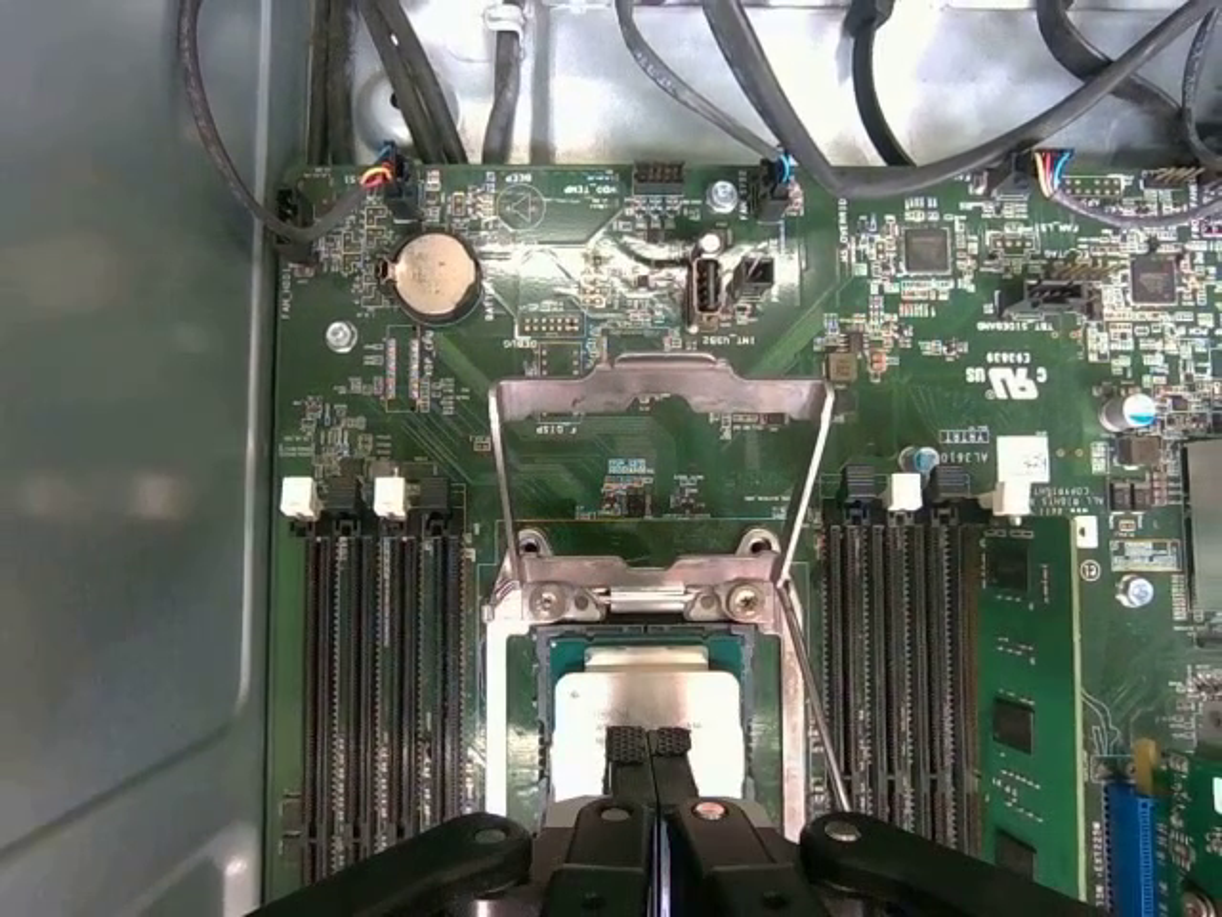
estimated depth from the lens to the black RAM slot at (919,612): 18 cm
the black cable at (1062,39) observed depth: 18 cm
